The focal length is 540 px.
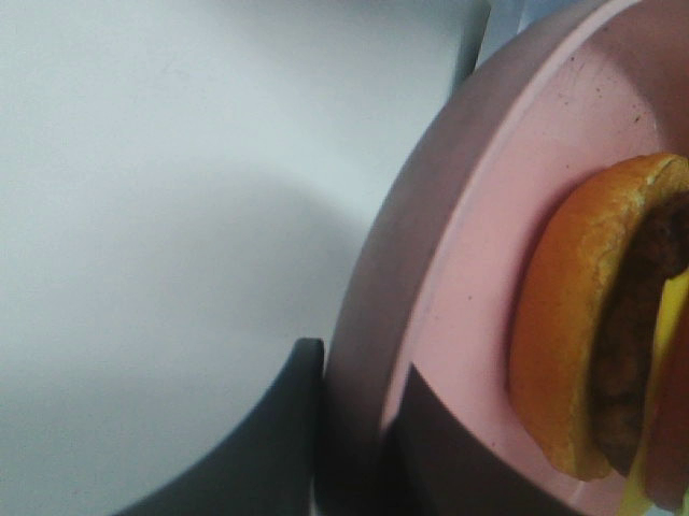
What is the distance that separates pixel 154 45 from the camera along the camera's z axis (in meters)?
0.24

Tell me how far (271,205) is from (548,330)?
190 mm

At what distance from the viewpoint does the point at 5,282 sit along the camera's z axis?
0.684 ft

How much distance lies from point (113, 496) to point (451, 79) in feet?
1.12

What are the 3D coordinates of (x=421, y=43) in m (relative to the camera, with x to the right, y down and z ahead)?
(0.054, -0.138, 0.382)

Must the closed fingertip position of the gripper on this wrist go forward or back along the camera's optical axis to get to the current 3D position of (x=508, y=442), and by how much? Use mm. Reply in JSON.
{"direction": "forward", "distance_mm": 34}

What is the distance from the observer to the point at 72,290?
225 millimetres

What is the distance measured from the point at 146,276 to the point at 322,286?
0.362ft

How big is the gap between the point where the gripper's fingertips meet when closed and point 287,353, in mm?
195

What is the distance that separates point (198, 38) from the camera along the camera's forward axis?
0.853ft

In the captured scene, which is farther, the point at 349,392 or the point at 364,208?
the point at 364,208

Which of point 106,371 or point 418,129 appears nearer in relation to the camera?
point 106,371

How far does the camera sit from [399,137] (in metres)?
0.37

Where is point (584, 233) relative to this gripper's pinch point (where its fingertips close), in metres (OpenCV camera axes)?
(0.055, -0.040, 0.020)

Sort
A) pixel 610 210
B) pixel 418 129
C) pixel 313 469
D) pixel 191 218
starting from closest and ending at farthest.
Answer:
1. pixel 313 469
2. pixel 610 210
3. pixel 191 218
4. pixel 418 129

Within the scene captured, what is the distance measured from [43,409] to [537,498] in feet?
0.70

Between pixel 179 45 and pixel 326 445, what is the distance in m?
0.22

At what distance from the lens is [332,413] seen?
0.09 m

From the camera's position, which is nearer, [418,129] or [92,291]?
[92,291]

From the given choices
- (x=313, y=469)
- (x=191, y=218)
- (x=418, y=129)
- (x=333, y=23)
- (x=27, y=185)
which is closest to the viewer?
(x=313, y=469)

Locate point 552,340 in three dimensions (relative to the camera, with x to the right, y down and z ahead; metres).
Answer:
(0.051, 0.025, 0.134)

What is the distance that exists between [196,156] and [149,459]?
14.3 cm

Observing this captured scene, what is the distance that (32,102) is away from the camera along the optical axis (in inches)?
8.33

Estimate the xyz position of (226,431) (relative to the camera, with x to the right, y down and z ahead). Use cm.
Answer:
(-6.1, 10.0, 27.9)

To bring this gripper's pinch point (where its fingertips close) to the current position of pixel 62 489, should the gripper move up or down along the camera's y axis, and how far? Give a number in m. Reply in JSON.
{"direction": "down", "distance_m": 0.064}

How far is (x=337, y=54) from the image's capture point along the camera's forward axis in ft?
1.07

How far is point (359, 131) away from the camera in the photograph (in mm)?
343
